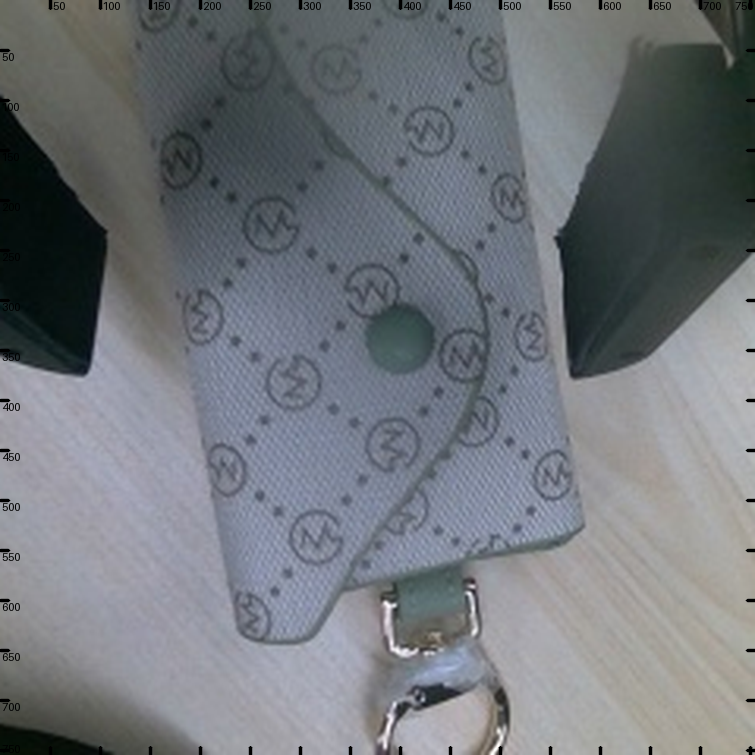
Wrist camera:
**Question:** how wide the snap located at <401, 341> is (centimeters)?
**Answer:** 1.0

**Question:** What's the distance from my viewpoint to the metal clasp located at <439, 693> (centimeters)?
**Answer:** 12.6

